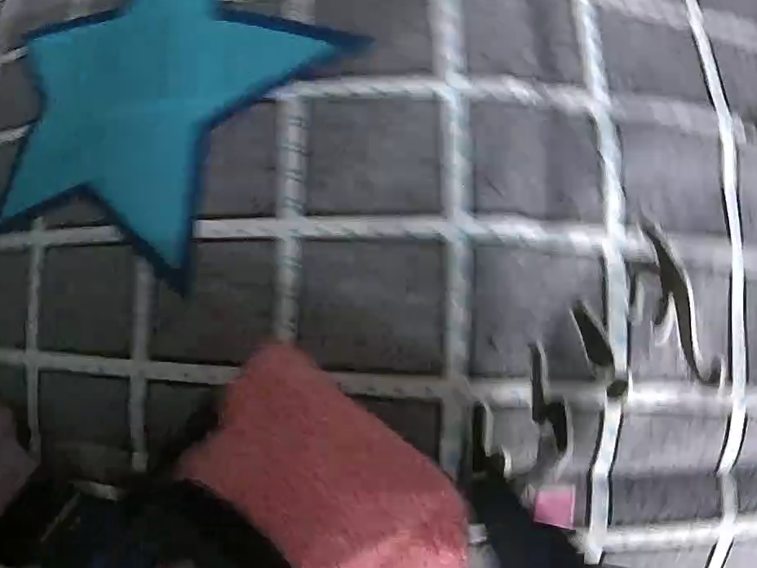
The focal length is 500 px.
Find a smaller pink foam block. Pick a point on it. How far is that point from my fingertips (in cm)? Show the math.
Where the fingertips would meet: pixel (324, 481), depth ≈ 12.9 cm
Smaller pink foam block: pixel (357, 508), depth ≈ 9.6 cm
Ahead = object depth - fingertip depth = 9.6 - 12.9 = -3.3 cm
Right of the fingertips ≈ 0.6 cm
Down from the fingertips ≈ -0.4 cm
Distance = √(ahead² + right² + down²) = √((-3.3)² + 0.6² + (-0.4)²) = 3.4 cm
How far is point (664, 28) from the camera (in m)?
0.10
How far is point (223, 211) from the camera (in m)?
0.12
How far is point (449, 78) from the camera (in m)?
0.11
